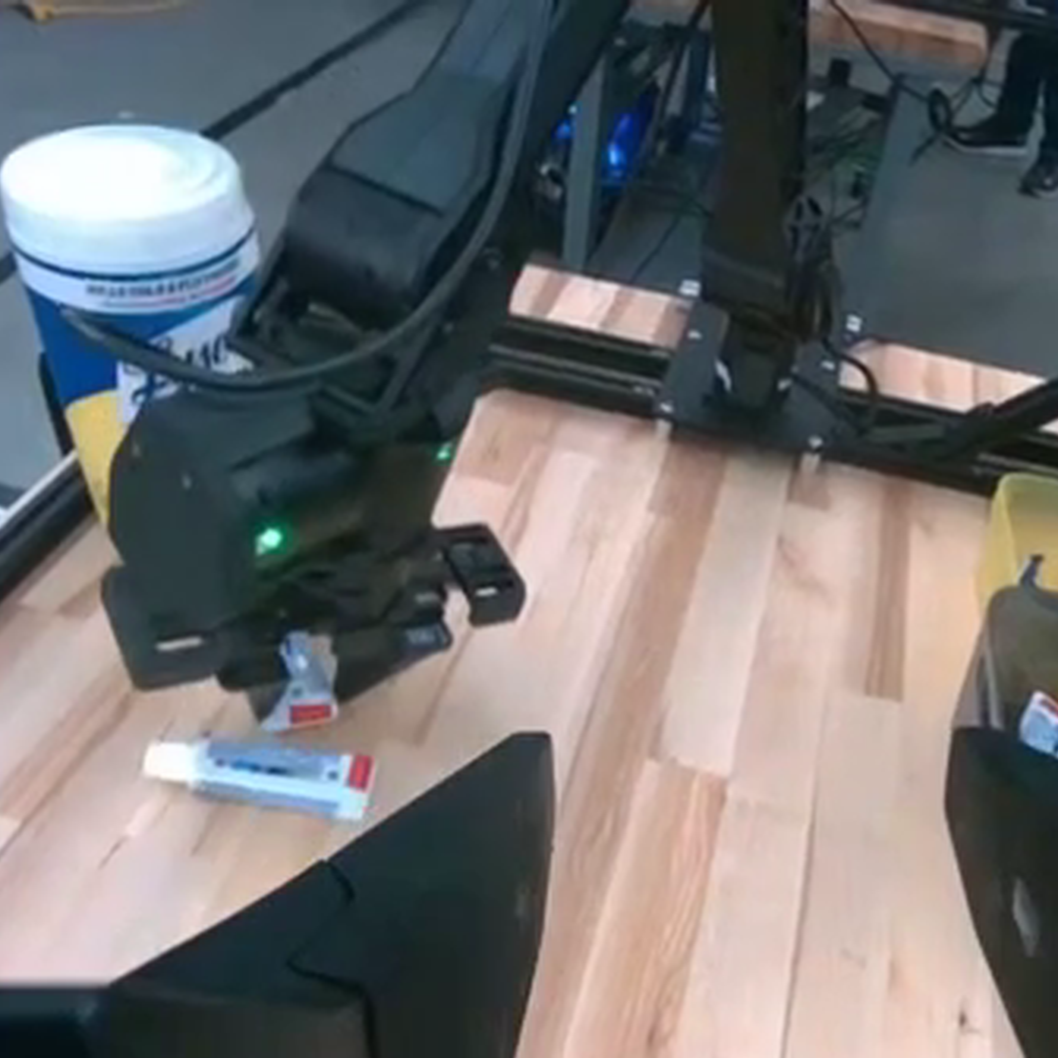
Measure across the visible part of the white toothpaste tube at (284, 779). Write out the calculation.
Physical size ≈ 11.0 cm
Edge pixels: (145, 763), (370, 789)
Size in the image = √((370 − 145)² + (789 − 763)²) = 226 px
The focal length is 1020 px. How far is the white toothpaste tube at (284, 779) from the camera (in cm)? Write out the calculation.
Distance from the camera = focal length × physical size ÷ size in the image = 1020 × 11.0 ÷ 226 = 49.6 cm
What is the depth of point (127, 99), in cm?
321.0
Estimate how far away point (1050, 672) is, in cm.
56.9
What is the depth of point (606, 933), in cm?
45.6
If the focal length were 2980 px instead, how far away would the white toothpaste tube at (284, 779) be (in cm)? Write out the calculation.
Distance from the camera = focal length × physical size ÷ size in the image = 2980 × 11.0 ÷ 226 = 145.0 cm
